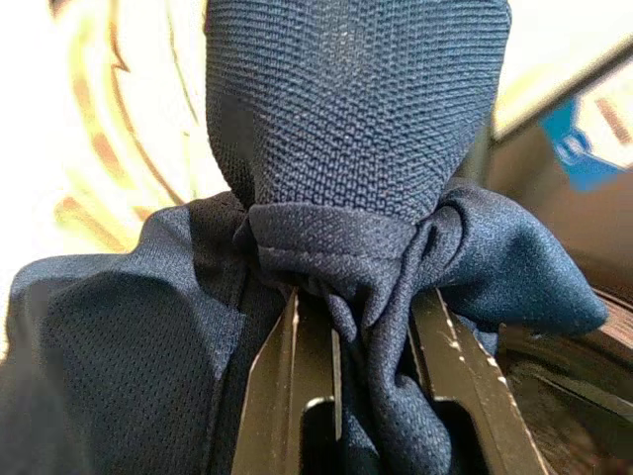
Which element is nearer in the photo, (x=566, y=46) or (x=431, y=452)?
(x=431, y=452)

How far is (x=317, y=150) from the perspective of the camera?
81 millimetres

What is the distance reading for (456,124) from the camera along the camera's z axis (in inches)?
3.32

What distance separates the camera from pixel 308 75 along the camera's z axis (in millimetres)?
79

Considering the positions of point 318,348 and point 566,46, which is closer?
point 318,348

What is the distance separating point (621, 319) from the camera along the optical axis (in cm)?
25.0

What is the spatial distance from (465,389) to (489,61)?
6.8 cm

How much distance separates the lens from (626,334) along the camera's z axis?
0.799 feet

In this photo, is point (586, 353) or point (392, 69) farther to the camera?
point (586, 353)

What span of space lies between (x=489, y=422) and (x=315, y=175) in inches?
2.19

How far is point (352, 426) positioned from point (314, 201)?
46 millimetres

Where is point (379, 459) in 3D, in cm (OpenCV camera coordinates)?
(1.2, 4.0, 7.0)

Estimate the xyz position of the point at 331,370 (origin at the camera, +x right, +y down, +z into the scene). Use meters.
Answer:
(0.004, 0.024, 0.072)

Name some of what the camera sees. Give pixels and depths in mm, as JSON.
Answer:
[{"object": "navy cloth", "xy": [356, 148], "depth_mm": 80}]

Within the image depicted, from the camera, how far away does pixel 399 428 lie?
6.7 centimetres

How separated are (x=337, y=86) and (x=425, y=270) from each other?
44 millimetres

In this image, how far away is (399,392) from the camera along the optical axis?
7.0cm

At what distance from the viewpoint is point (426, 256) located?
0.086 meters
